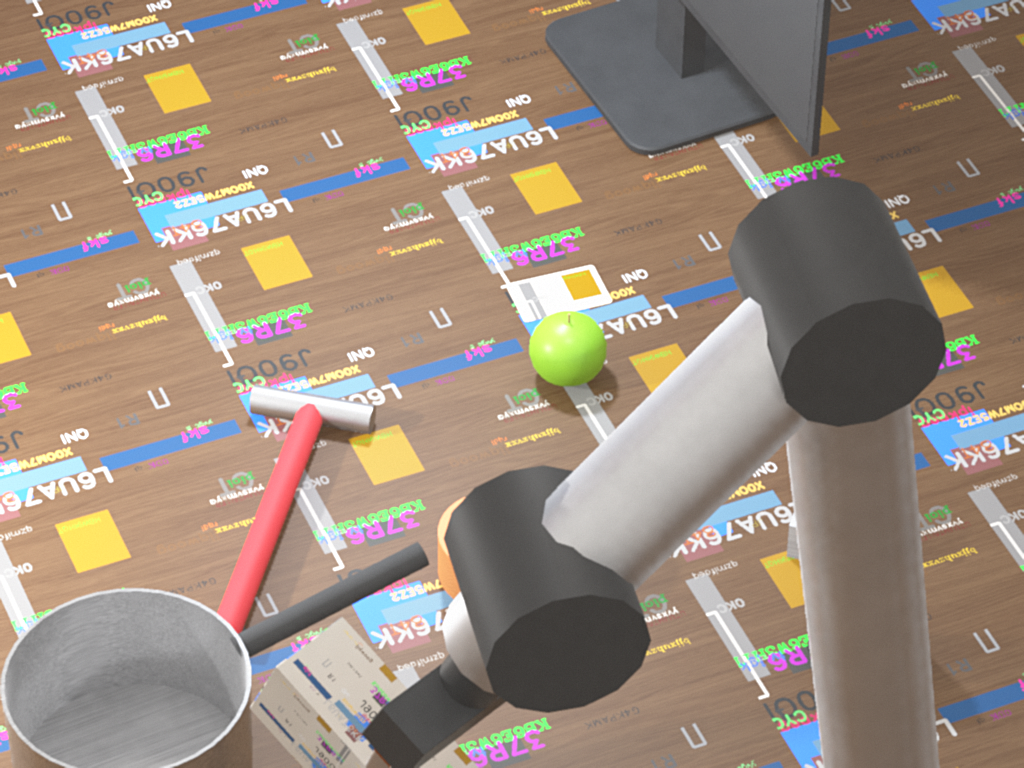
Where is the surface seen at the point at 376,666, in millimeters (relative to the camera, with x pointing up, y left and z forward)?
(-197, 94, 2733)

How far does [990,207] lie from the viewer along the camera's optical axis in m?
3.725

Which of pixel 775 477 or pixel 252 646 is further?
pixel 775 477

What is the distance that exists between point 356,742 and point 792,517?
0.772 m

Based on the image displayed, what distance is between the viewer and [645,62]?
12.662 ft

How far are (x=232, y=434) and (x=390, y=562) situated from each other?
35.3cm

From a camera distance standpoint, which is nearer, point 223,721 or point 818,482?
point 818,482

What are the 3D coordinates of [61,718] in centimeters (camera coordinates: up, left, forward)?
(-27.7, 37.3, 324.8)

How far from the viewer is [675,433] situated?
250.2 centimetres

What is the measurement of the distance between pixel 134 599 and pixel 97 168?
0.672 meters

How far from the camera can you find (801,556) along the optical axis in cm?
267.6

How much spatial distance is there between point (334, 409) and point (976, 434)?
573mm

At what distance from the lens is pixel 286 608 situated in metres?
3.345

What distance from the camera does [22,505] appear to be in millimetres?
3429

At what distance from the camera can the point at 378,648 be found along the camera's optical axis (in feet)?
10.869

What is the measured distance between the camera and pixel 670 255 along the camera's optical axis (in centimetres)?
367.2

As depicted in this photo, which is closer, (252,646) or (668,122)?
(252,646)
